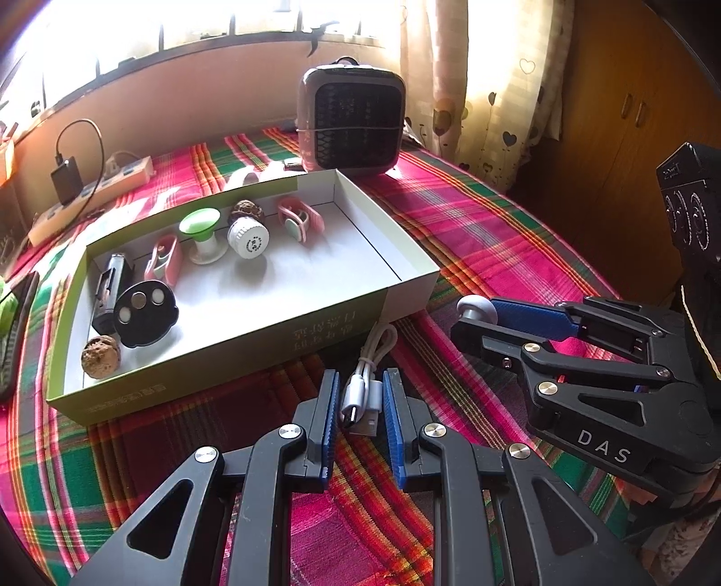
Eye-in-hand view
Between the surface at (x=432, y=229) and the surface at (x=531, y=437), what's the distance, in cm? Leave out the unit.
19.0
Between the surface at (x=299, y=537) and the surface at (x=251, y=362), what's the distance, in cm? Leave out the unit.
8.7
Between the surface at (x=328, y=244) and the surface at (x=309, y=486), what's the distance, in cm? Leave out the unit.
17.5
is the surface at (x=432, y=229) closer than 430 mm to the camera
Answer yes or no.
Yes
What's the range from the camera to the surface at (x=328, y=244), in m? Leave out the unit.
0.209
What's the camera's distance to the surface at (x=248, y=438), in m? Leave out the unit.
0.115
